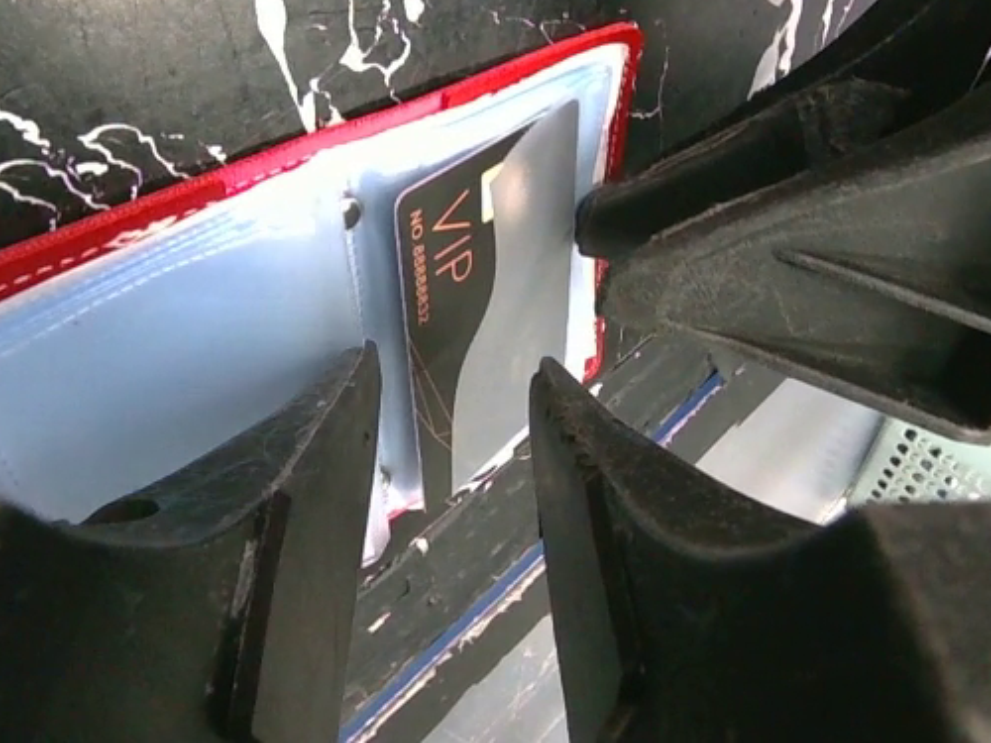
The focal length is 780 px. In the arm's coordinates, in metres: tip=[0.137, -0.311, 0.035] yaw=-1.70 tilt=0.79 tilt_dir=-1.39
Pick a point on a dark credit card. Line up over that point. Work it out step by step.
Dark credit card: at (470, 290)
Spot straight below the gripper: (408, 339)
Gap right in the picture ≈ 0.018 m
Gap up in the picture ≈ 0.002 m
Picture right, in the arm's axes = (cos(yaw), sin(yaw)) = (cos(-1.70), sin(-1.70)) = (-0.129, -0.992)
Picture up, in the arm's axes = (-sin(yaw), cos(yaw)) = (0.992, -0.129)
Move = gap right * picture right + gap up * picture up = 0.018 * (-0.129, -0.992) + 0.002 * (0.992, -0.129) = (0.000, -0.018) m
New position = tip + move = (0.137, -0.311) + (0.000, -0.018) = (0.137, -0.329) m
Distance to move = sqrt(0.000^2 + (-0.018)^2) = 0.018 m
Lined up already (within 0.02 m)? 0.018 < 0.02, so yes
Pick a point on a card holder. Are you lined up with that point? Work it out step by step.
Card holder: at (139, 337)
Spot straight below the gripper: (408, 339)
Gap right in the picture ≈ -0.047 m
Gap up in the picture ≈ 0.026 m
Picture right, in the arm's axes = (cos(yaw), sin(yaw)) = (cos(-1.70), sin(-1.70)) = (-0.129, -0.992)
Picture up, in the arm's axes = (-sin(yaw), cos(yaw)) = (0.992, -0.129)
Move = gap right * picture right + gap up * picture up = -0.047 * (-0.129, -0.992) + 0.026 * (0.992, -0.129) = (0.032, 0.043) m
New position = tip + move = (0.137, -0.311) + (0.032, 0.043) = (0.169, -0.268) m
Distance to move = sqrt(0.032^2 + 0.043^2) = 0.054 m
Lined up (within 0.02 m)? 0.054 >= 0.02, so no
